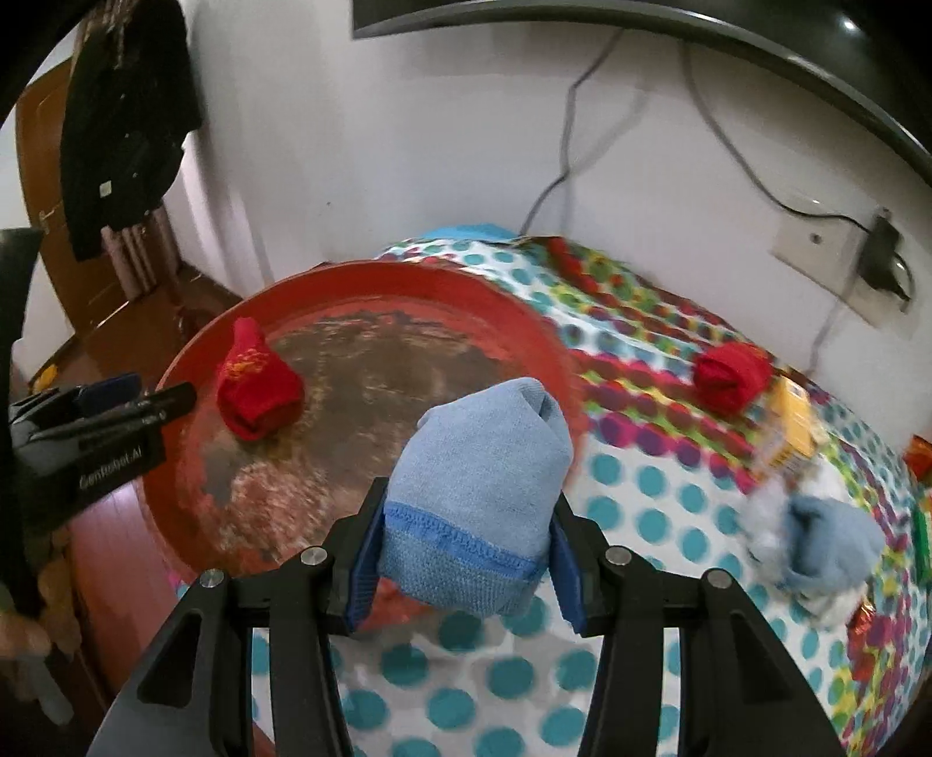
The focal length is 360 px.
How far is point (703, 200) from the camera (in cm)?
26.7
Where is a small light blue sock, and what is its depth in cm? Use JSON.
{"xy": [477, 479], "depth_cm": 9.6}
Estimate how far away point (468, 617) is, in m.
0.164
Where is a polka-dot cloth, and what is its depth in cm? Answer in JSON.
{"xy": [451, 684], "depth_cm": 13.8}
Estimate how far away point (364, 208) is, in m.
0.531
